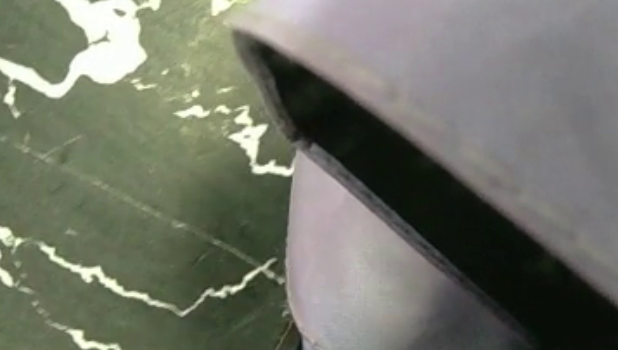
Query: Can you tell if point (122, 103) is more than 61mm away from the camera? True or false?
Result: true
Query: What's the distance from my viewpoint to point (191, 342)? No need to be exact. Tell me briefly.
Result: The camera is 154mm from point (191, 342).
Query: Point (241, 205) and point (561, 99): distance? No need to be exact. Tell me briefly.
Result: Best guess: 79mm.
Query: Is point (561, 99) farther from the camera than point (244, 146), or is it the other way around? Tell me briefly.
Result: Point (244, 146) is more distant.
